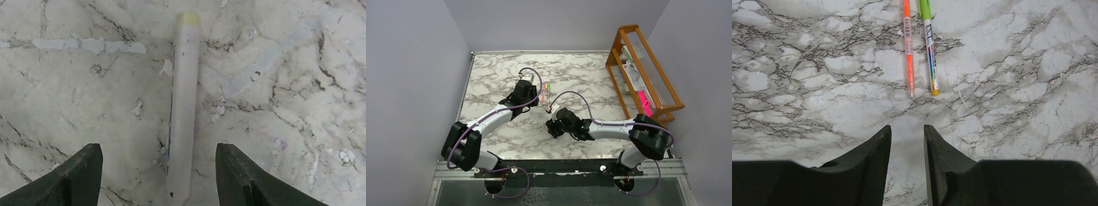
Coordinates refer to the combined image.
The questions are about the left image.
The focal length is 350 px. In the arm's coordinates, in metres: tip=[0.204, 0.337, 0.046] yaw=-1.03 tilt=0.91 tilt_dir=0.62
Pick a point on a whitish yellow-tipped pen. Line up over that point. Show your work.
Whitish yellow-tipped pen: at (183, 121)
Where the gripper would land: (167, 144)
Gap right in the image ~ 0.009 m
Gap up in the image ~ 0.012 m
Image right, in the arm's axes = (cos(yaw), sin(yaw)) = (cos(-1.03), sin(-1.03)) = (0.515, -0.857)
Image up, in the arm's axes = (-sin(yaw), cos(yaw)) = (0.857, 0.515)
Move = gap right * image right + gap up * image up = 0.009 * (0.515, -0.857) + 0.012 * (0.857, 0.515) = (0.015, -0.002) m
Target = tip + move = (0.204, 0.337) + (0.015, -0.002) = (0.219, 0.335) m
Distance to move = sqrt(0.015**2 + (-0.002)**2) = 0.015 m
Already lined up (within 0.02 m)? 0.015 < 0.02, so yes
